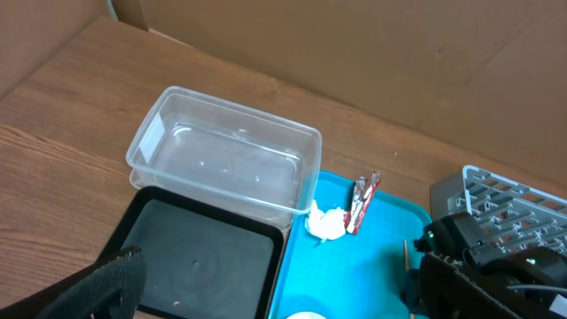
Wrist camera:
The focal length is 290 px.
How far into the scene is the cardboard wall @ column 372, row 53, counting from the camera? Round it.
From the lens, the cardboard wall @ column 372, row 53 is about 0.64 meters away.
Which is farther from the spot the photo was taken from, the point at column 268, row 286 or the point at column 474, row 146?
As for the point at column 268, row 286 and the point at column 474, row 146, the farther away is the point at column 474, row 146.
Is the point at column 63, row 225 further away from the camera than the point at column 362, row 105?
No.
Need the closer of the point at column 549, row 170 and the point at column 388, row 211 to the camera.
Measured from the camera, the closer of the point at column 549, row 170 and the point at column 388, row 211 is the point at column 388, row 211.
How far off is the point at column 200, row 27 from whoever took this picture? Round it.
The camera is separated from the point at column 200, row 27 by 0.70 meters.
